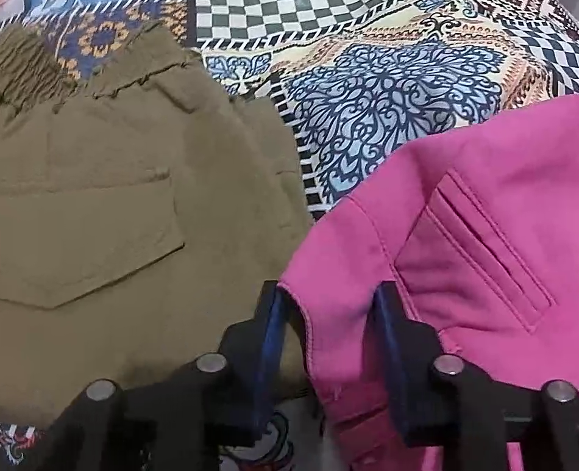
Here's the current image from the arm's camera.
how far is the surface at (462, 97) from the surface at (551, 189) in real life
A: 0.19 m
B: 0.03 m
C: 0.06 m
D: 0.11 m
C
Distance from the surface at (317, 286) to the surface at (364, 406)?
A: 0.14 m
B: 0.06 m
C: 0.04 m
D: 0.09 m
C
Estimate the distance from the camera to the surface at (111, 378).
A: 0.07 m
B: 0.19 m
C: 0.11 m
C
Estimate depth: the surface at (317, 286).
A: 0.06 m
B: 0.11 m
B
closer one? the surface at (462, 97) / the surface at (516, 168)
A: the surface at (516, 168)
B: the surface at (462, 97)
A
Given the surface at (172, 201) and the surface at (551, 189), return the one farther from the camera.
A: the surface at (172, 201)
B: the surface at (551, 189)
A
